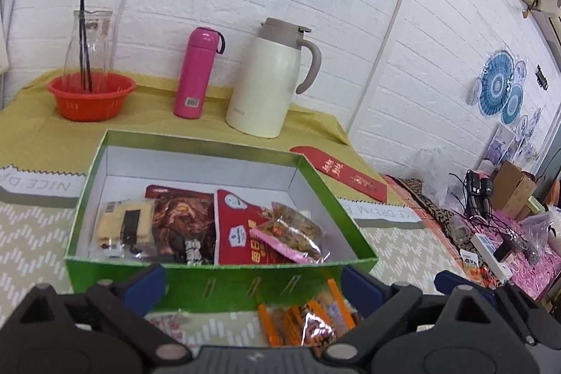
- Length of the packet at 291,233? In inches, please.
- 2.7 inches.
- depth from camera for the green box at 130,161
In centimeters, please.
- 35.2 centimeters.
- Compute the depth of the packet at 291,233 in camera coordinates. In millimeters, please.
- 284 millimeters.
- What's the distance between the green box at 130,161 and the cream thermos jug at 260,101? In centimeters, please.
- 32.9 centimeters.
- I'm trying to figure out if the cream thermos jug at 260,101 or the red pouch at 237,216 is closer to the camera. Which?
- The red pouch.
